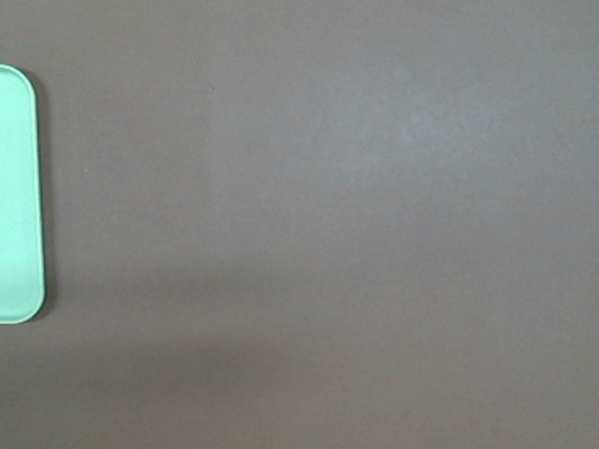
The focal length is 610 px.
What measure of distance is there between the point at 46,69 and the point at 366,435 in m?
0.505

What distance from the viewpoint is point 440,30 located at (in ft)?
2.017

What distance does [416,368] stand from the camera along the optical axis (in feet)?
2.074

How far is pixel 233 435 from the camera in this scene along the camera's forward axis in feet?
2.088

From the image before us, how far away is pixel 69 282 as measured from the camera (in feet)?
2.063

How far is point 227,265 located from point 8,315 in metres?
0.238

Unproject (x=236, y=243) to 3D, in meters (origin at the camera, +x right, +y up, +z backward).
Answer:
(-0.065, -0.020, -0.626)

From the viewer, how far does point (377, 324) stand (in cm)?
63.0

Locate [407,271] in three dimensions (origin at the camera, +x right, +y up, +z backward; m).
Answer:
(0.111, -0.049, -0.627)

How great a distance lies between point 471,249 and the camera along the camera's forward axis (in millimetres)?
626

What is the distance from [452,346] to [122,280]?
0.352m

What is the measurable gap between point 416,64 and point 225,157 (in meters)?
0.213

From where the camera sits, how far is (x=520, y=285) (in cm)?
62.8

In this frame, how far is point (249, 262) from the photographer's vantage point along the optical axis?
0.627 metres

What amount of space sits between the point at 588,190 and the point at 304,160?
0.293m

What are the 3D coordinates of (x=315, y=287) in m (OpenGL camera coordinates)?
(0.016, -0.066, -0.628)

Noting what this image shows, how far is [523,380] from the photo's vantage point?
63.3 cm

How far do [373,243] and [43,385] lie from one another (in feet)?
1.254
